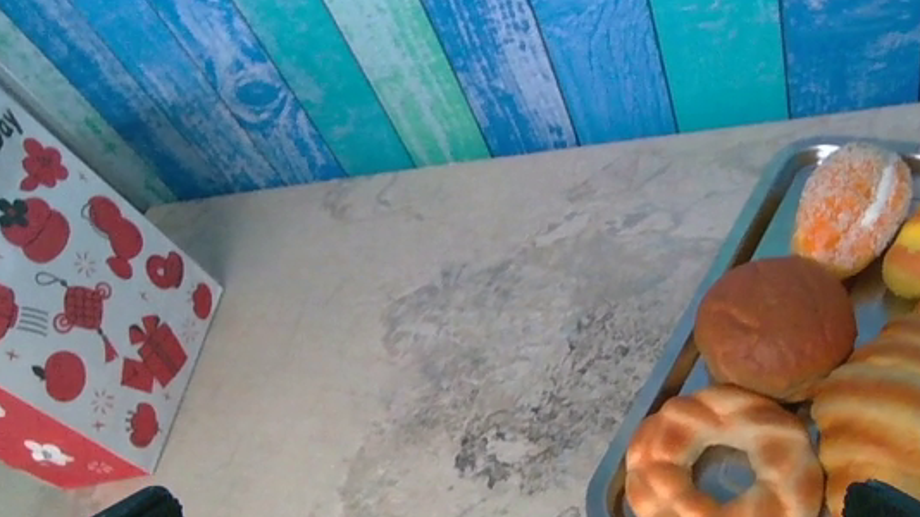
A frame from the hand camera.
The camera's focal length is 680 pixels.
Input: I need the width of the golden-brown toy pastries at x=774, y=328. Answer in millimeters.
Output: Approximately 93 millimeters.
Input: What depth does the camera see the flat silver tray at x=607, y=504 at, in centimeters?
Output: Approximately 39.8 centimeters.
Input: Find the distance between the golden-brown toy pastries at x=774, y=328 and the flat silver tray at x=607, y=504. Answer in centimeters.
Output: Approximately 14.1 centimeters.
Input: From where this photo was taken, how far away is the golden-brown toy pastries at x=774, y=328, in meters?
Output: Approximately 0.384 meters.
